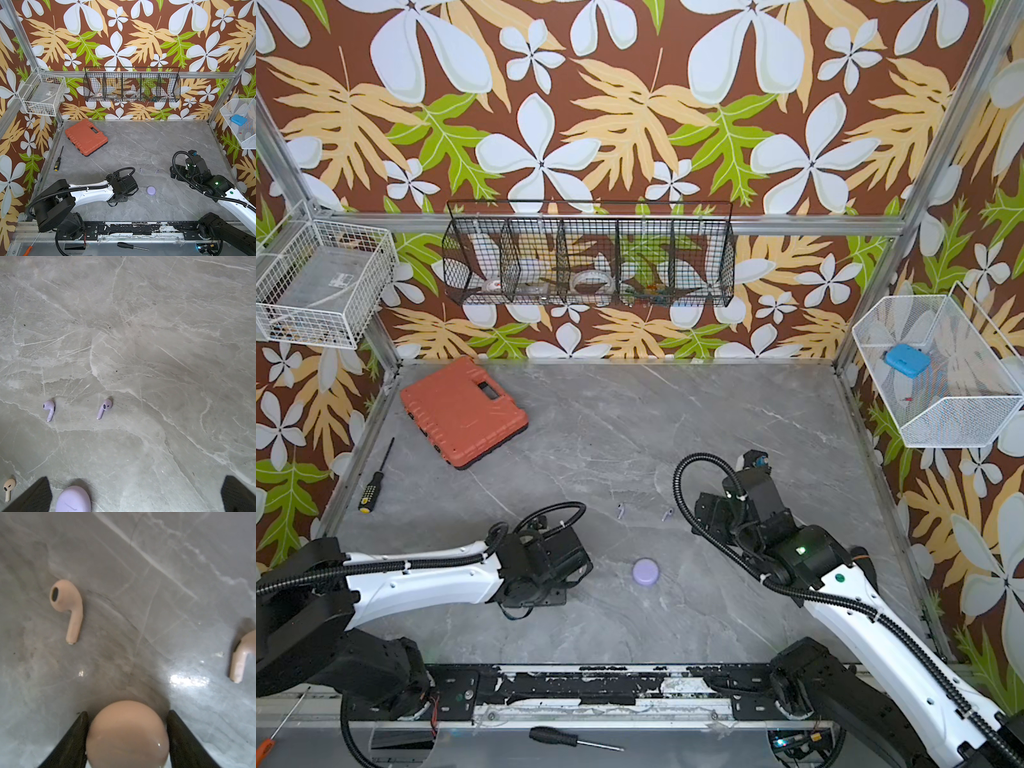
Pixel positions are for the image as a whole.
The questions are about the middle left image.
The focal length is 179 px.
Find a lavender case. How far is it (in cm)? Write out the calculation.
Pixel: (73, 508)
Endpoints: (55, 508), (91, 508)
Span in the image = 91 - 55 = 36 px
True span ≈ 5.0 cm
Depth = focal length × true span / span in the image = 179 × 5.0 / 36 = 24.9 cm
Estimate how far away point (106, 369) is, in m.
0.286
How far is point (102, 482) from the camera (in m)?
0.249
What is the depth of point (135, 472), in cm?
24.1
